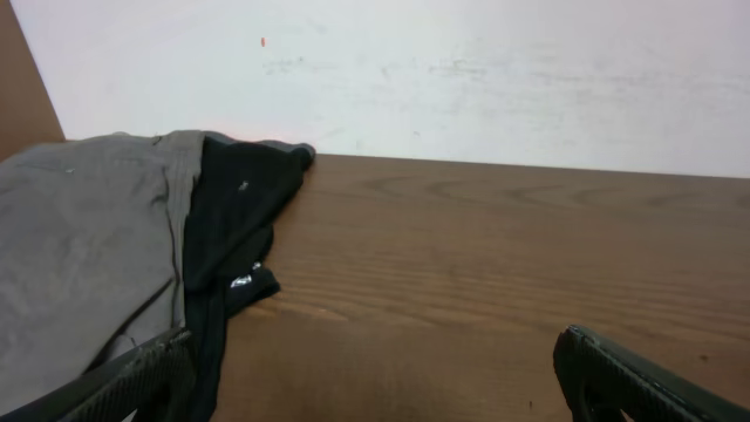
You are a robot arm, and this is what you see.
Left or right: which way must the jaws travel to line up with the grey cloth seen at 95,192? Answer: left
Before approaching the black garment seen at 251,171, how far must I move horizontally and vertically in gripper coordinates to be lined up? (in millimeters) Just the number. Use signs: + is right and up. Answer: -163, -98
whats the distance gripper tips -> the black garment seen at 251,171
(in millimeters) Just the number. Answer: 435
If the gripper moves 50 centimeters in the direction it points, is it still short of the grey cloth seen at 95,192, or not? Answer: No.
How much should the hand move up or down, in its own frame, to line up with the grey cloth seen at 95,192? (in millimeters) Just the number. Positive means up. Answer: -80
